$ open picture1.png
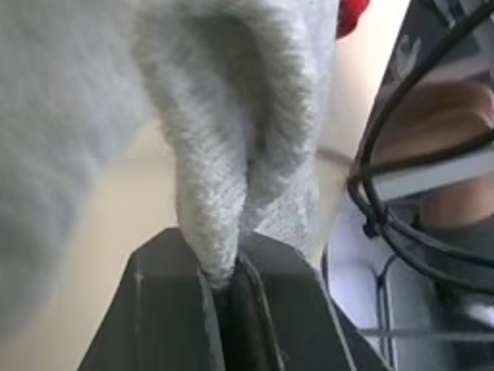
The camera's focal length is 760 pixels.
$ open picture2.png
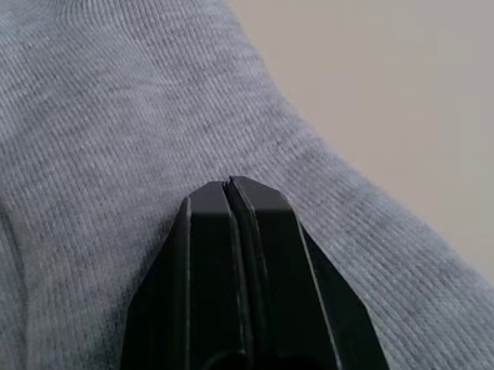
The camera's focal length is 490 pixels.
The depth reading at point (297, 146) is eleven centimetres.
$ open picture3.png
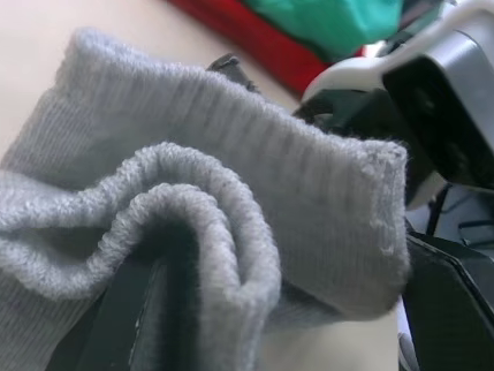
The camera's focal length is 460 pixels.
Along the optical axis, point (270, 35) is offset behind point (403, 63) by seventeen centimetres.
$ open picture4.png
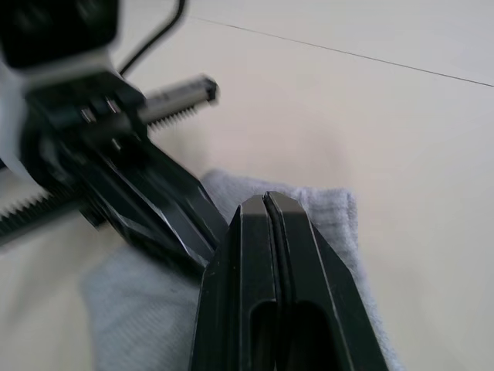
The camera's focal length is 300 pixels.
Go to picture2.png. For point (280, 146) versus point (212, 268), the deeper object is point (280, 146).
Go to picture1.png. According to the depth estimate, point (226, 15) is seven centimetres from the camera.
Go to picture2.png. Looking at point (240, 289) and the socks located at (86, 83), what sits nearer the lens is point (240, 289).
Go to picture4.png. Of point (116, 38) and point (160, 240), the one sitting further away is point (116, 38).
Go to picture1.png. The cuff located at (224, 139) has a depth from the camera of seven centimetres.
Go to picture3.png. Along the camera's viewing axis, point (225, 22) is twenty-eight centimetres out.
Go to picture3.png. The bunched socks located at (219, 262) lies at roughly seven centimetres from the camera.
